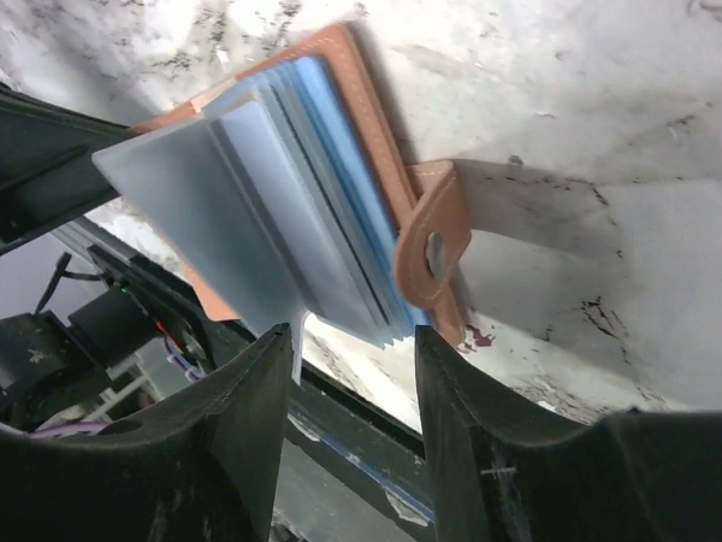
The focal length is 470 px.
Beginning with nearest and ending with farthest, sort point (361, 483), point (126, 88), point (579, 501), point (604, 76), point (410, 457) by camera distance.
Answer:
point (579, 501) → point (604, 76) → point (126, 88) → point (410, 457) → point (361, 483)

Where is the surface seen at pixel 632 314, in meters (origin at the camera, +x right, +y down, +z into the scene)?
(0.068, 0.011, 0.116)

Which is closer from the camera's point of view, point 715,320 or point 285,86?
point 715,320

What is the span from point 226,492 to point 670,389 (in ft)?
0.368

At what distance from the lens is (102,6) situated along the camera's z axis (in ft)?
0.663

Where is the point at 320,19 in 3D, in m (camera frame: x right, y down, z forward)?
(-0.011, -0.068, 0.128)

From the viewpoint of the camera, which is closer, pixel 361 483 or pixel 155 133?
pixel 155 133

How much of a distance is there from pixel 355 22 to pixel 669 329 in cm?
10.9

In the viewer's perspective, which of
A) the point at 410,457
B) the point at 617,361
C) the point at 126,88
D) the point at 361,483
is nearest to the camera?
the point at 617,361

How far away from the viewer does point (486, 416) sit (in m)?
0.077

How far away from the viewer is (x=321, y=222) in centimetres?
14.9

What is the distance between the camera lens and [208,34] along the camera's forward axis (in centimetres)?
16.4

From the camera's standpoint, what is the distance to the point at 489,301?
0.485ft

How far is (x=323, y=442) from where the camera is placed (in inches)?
13.77

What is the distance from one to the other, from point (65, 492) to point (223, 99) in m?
0.136

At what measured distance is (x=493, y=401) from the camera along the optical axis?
85 mm

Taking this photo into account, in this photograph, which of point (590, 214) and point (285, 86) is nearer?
point (590, 214)

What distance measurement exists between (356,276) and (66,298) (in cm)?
44.0

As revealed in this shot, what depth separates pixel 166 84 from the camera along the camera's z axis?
204 millimetres

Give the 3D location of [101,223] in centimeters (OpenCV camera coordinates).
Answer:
(-23.8, -4.4, 43.6)

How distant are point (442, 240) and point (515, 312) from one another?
0.148 feet

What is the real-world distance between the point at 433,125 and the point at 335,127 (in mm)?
28

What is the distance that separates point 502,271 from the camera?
0.137 metres
